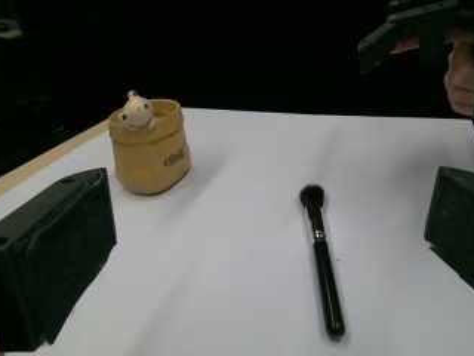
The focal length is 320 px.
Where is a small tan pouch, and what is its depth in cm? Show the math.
Location: (151, 152)
Edge pixels: (115, 154), (186, 140)
Size in pixels = sqrt((186 - 115)**2 + (154 - 140)**2) = 72 px
Physical size ~ 7.4 cm
Depth = focal length * physical size / size in pixels = 320 * 7.4 / 72 = 32.9 cm
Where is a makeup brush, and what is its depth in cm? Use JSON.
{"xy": [311, 195], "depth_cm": 29.6}
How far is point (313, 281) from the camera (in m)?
0.231
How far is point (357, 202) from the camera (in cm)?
30.2
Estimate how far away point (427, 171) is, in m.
0.334
